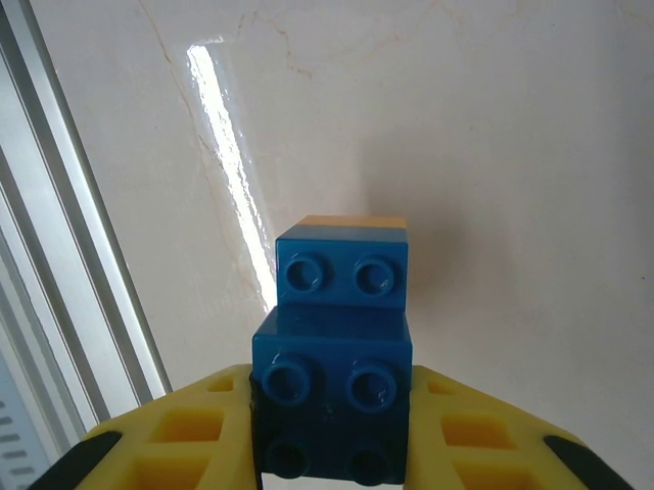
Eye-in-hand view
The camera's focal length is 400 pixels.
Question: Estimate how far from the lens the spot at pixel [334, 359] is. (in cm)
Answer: 8 cm

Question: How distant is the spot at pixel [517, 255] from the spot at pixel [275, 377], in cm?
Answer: 12 cm

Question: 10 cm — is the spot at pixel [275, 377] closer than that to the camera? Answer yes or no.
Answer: yes

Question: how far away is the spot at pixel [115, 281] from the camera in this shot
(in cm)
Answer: 20 cm

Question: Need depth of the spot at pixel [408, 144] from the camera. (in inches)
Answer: 6 in

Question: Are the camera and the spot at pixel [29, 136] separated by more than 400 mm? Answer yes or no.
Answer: no

